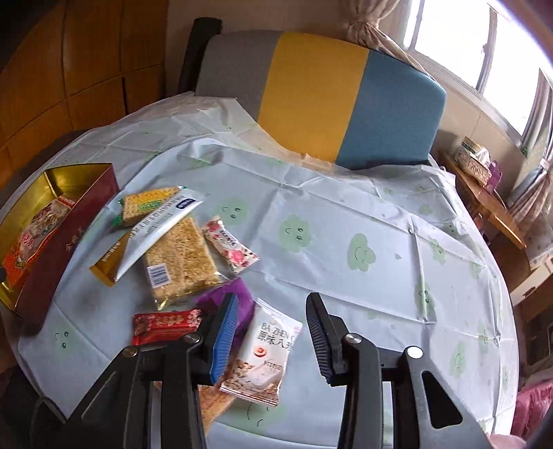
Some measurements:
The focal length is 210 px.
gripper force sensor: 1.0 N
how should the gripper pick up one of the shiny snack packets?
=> gently by the edge, without crushing it
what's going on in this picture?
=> a black robot gripper is reaching over a bed with a pale leaf-print sheet, where a bunch of snack packets are scattered near an open box.
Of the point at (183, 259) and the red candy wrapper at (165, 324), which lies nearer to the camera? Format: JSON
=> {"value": "red candy wrapper"}
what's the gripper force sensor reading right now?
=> it's reading 1.0 N.
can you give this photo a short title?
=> robot gripper over snacks on a bed.
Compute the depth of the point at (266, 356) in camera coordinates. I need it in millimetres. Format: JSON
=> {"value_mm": 156}
